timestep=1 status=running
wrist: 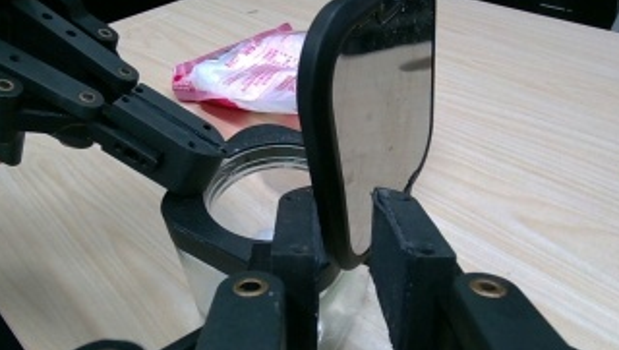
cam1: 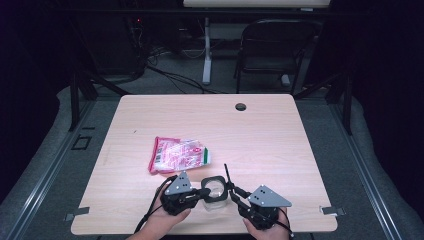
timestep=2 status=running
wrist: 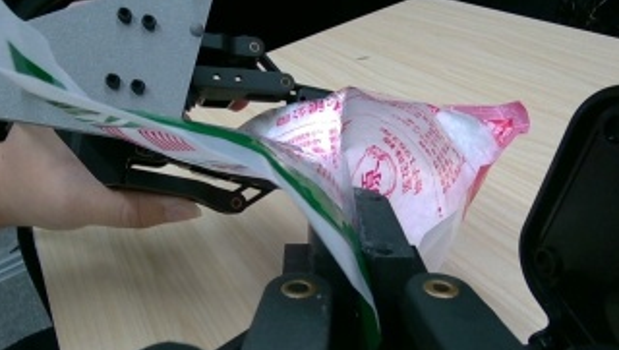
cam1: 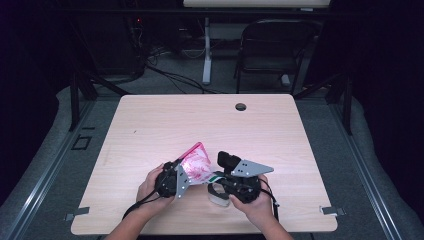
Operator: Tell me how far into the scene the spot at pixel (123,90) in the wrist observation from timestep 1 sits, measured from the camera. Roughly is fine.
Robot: 15 centimetres
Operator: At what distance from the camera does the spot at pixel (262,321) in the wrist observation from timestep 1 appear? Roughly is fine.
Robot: 6 centimetres
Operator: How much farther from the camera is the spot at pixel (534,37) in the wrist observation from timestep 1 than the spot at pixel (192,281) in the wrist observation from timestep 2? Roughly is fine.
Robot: 19 centimetres
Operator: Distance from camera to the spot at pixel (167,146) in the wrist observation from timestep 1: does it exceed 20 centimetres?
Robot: Nope
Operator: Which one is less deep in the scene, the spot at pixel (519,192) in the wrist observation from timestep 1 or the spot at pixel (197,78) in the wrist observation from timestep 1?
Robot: The spot at pixel (519,192) in the wrist observation from timestep 1
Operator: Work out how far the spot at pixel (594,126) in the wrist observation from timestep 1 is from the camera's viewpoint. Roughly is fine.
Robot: 34 centimetres
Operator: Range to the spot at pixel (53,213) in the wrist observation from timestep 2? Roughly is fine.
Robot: 20 centimetres
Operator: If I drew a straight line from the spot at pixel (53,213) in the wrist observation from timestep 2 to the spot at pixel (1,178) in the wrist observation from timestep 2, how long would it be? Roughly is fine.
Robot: 3 centimetres
